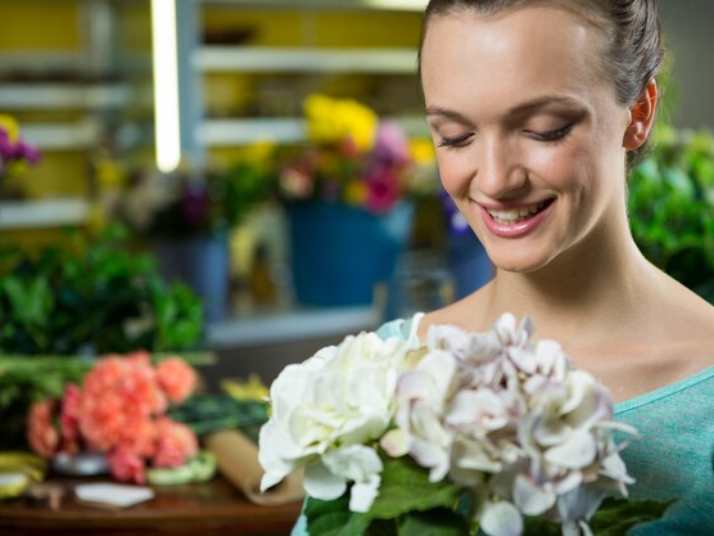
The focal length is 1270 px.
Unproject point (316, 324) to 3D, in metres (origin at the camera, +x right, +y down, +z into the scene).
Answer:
(-0.12, 0.17, 3.90)

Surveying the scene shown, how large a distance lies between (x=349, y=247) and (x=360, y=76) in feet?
9.08

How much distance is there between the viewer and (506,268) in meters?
1.06

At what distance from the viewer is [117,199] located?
12.4ft

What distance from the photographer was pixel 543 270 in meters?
1.16

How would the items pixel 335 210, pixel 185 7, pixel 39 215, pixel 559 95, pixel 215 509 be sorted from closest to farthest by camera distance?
pixel 559 95, pixel 215 509, pixel 335 210, pixel 185 7, pixel 39 215

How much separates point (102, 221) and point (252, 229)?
0.58 metres

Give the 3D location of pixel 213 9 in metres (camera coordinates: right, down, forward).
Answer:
(-0.67, -1.21, 5.98)

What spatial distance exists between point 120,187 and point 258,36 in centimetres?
244

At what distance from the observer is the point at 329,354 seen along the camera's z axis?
2.82 ft

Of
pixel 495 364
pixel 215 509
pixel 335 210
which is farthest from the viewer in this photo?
pixel 335 210

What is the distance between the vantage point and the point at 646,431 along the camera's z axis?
1.11 meters

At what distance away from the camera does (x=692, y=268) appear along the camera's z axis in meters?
2.10

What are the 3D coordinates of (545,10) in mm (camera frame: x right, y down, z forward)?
(152, -207, 1026)

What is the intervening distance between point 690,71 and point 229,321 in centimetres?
235

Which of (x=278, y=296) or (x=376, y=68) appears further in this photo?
(x=376, y=68)

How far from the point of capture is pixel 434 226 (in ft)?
16.4

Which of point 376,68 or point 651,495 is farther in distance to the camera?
point 376,68

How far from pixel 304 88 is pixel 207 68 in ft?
1.66

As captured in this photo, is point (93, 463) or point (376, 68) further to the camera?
point (376, 68)

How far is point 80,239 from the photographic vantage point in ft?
8.10

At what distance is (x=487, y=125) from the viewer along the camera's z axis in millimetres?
1008

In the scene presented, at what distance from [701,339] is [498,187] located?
0.91ft
